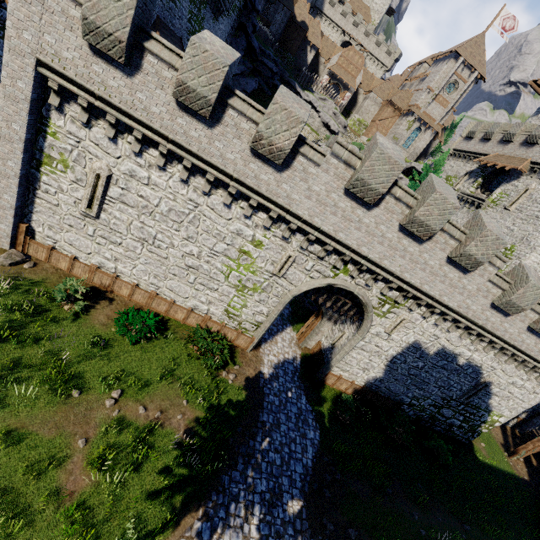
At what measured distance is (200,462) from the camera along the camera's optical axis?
1002cm

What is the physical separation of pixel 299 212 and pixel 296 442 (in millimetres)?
10760

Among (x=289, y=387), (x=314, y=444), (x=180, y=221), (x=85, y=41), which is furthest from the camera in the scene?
(x=289, y=387)

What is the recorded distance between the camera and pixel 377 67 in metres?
58.8

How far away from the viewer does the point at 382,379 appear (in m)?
17.3

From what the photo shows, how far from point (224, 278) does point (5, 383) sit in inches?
338

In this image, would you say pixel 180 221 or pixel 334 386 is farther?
pixel 334 386

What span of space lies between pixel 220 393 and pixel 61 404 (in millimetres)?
6076

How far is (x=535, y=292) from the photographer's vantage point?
12805 millimetres

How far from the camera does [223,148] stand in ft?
33.7

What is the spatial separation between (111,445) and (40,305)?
6539 mm

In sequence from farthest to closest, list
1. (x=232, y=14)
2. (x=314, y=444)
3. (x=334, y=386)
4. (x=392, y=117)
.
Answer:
(x=392, y=117) → (x=232, y=14) → (x=334, y=386) → (x=314, y=444)

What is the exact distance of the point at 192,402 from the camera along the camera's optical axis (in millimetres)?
11648

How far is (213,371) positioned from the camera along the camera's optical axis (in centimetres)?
1345

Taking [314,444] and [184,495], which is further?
[314,444]

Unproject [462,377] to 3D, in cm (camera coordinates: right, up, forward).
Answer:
(1227, -685, 1719)

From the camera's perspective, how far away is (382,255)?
40.7ft

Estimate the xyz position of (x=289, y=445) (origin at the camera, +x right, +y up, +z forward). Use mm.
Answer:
(923, -8146, 12562)

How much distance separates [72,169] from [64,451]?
10286 millimetres

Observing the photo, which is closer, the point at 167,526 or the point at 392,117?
the point at 167,526

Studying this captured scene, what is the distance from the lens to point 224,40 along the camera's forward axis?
27359mm

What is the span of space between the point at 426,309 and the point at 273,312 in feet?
27.0

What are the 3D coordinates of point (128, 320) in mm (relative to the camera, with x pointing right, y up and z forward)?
(-6727, -2390, 12852)
